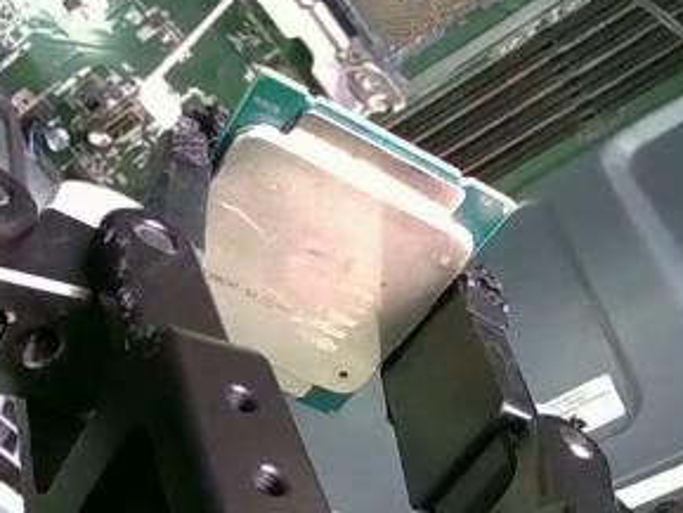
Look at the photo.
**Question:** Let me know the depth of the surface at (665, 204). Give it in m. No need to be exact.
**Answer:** The surface at (665, 204) sits about 0.30 m away.

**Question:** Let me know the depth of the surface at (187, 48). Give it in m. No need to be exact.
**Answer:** The surface at (187, 48) sits about 0.31 m away.

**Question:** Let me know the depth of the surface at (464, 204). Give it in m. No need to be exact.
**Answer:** The surface at (464, 204) sits about 0.15 m away.

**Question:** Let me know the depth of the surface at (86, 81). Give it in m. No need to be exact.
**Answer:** The surface at (86, 81) sits about 0.31 m away.

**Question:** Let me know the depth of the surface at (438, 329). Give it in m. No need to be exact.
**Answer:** The surface at (438, 329) sits about 0.15 m away.

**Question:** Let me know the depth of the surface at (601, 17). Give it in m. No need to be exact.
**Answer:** The surface at (601, 17) sits about 0.31 m away.

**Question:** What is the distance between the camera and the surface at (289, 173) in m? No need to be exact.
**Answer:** Estimated at 0.14 m.

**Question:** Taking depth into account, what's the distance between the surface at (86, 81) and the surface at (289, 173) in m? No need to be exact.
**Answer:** About 0.19 m, straight-line.

